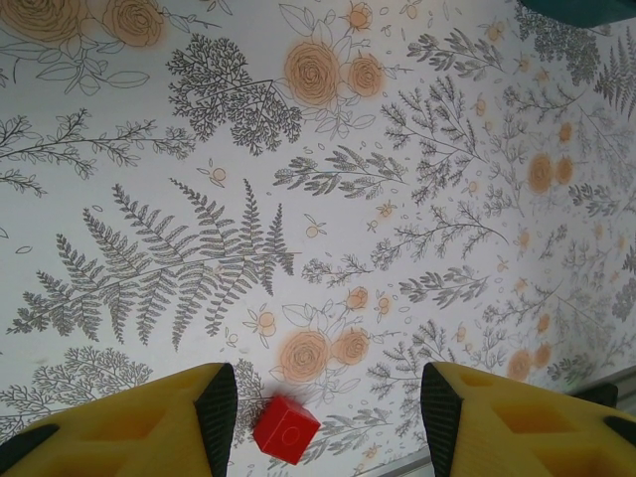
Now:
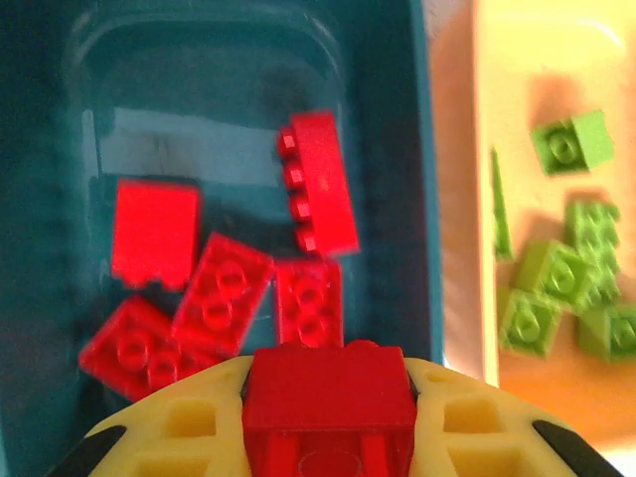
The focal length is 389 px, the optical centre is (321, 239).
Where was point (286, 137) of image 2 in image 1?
out of view
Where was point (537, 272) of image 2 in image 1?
out of view
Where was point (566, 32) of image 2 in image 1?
out of view
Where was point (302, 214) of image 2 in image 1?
out of view
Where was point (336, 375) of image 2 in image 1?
out of view
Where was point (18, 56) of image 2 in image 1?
out of view
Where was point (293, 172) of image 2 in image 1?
out of view
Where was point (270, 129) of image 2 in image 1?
out of view
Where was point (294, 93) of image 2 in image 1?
out of view
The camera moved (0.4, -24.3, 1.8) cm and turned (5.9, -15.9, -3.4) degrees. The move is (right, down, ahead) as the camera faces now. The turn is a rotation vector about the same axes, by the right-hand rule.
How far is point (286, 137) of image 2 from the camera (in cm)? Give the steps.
Same point in image 1: out of view, so can't triangulate
Depth ≈ 17.8 cm
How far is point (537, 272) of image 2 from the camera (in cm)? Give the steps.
Same point in image 1: out of view, so can't triangulate
Depth ≈ 21.6 cm
